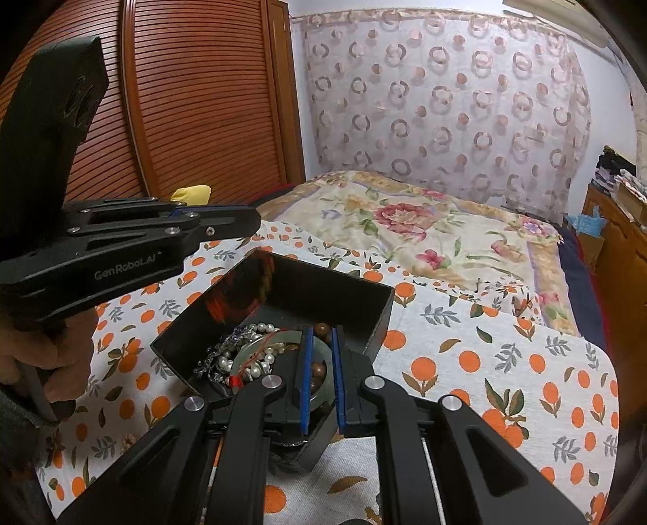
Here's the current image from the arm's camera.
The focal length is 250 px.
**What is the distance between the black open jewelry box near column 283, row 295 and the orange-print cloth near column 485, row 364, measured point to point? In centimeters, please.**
19.3 cm

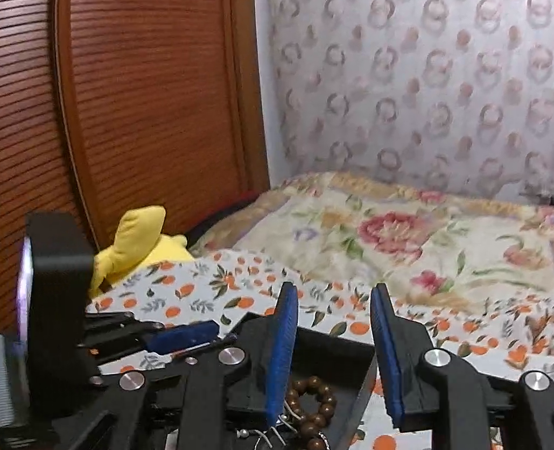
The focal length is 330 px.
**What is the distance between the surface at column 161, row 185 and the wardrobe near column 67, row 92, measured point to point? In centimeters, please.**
45.2 cm

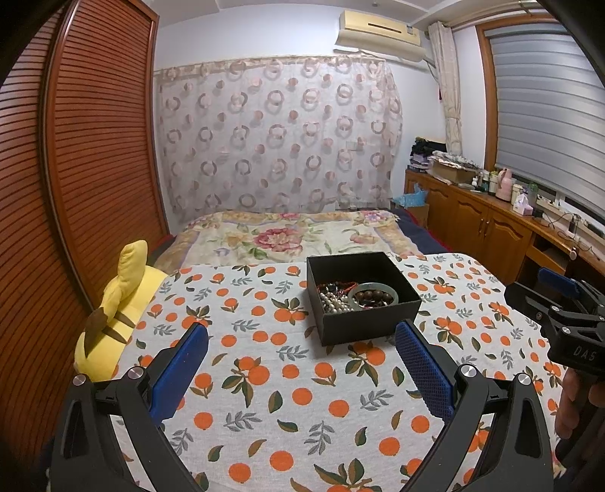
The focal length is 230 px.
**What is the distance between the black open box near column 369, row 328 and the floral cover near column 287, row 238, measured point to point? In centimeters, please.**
98.7 cm

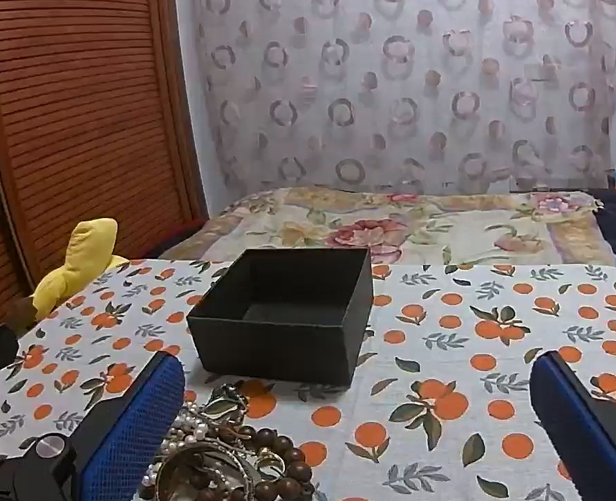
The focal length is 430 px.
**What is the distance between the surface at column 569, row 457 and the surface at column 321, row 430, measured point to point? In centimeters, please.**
22.0 cm

